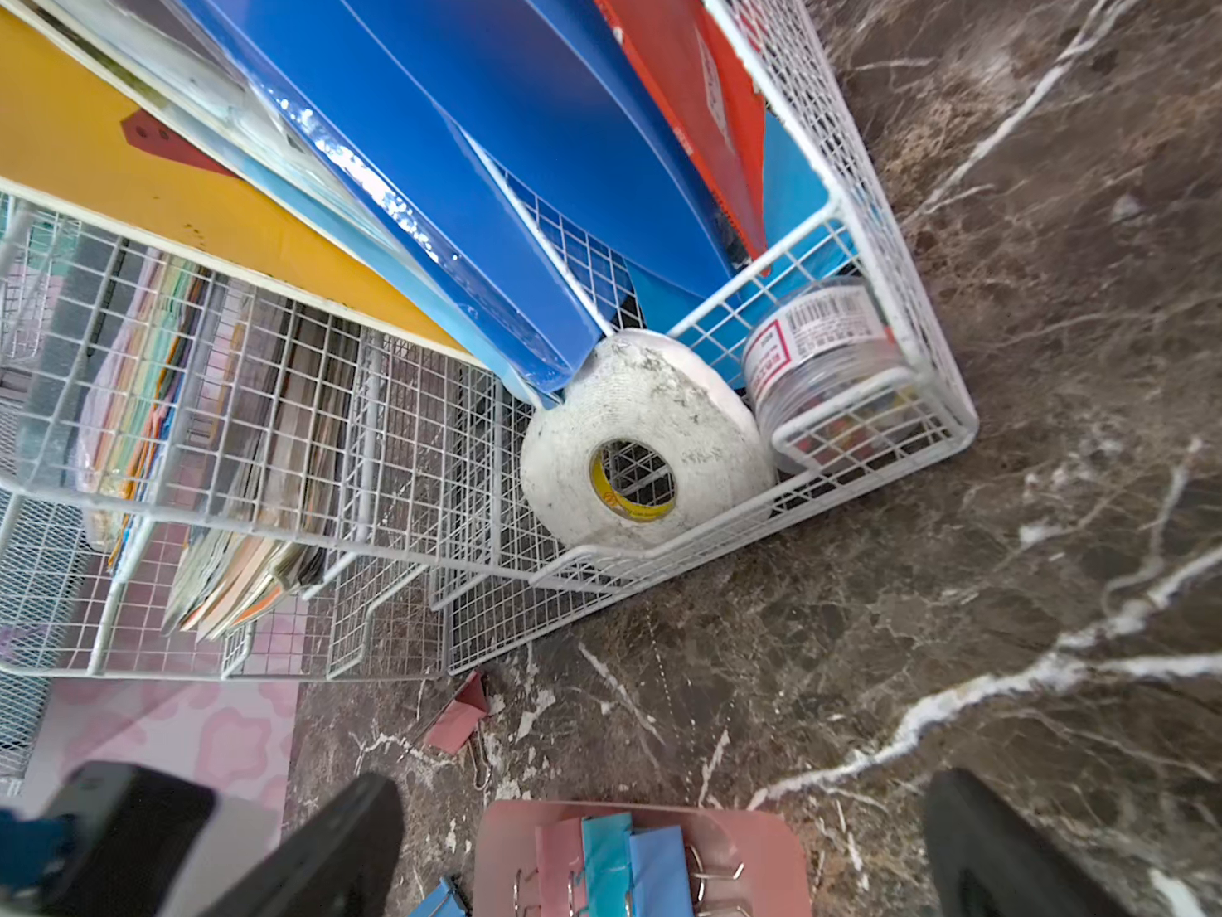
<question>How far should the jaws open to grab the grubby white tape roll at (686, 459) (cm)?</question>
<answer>8 cm</answer>
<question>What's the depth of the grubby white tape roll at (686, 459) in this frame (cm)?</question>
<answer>23 cm</answer>
